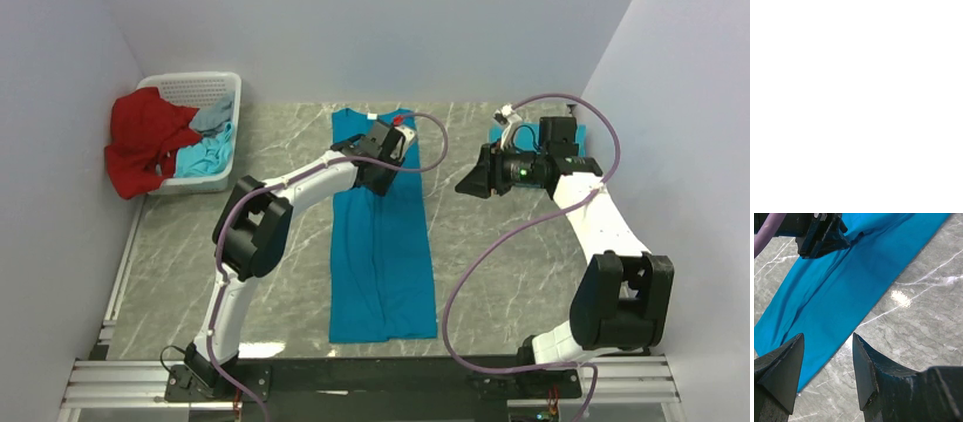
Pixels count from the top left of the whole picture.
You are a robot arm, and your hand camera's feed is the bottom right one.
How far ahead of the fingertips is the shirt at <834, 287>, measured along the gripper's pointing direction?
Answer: 7.8 in.
